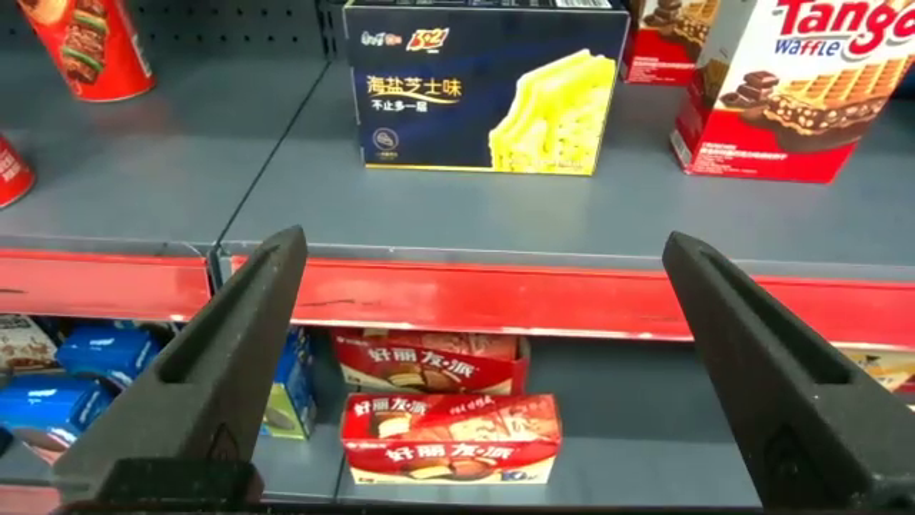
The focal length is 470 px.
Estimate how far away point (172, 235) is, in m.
0.28
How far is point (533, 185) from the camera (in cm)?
32.4
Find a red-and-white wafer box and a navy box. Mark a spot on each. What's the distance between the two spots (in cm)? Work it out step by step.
Red-and-white wafer box: pixel (801, 86), depth ≈ 28.4 cm
Navy box: pixel (486, 86), depth ≈ 29.6 cm
Offset across the image ≈ 19.3 cm
Depth offset = 29.6 - 28.4 = 1.2 cm
Distance = √(offset across the image² + depth offset²) = √(19.3² + 1.2²) = 19.3 cm
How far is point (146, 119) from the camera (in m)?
0.38
